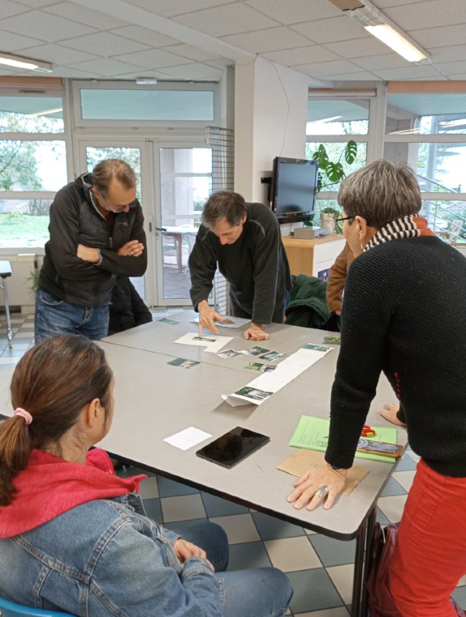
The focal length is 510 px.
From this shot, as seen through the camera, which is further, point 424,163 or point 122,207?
point 424,163

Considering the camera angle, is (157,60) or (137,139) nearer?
(157,60)

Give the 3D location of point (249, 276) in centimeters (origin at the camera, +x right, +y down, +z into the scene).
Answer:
(9, -18, 282)

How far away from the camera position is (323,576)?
1992 millimetres

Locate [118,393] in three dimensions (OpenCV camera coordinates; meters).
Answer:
(-0.44, 0.32, 1.93)

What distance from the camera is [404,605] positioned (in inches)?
50.8

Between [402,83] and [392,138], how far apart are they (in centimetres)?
63

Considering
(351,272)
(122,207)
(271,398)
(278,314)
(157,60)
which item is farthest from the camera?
(157,60)

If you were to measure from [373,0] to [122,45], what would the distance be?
221 centimetres

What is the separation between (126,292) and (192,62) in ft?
10.2

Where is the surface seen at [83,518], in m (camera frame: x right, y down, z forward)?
(-0.26, 0.36, 0.87)

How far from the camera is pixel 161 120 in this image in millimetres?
6083

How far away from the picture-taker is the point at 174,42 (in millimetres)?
4330

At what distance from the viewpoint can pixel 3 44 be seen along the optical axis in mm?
4380

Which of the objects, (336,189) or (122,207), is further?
(336,189)

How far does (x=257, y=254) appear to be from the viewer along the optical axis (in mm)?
2697

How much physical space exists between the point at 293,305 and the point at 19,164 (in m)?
4.33

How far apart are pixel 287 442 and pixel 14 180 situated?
5730 mm

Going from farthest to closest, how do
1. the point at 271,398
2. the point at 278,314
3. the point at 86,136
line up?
1. the point at 86,136
2. the point at 278,314
3. the point at 271,398

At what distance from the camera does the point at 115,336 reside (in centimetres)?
269

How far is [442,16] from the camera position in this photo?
3.64m

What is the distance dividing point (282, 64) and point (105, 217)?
355 cm

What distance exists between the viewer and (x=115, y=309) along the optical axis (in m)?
3.00
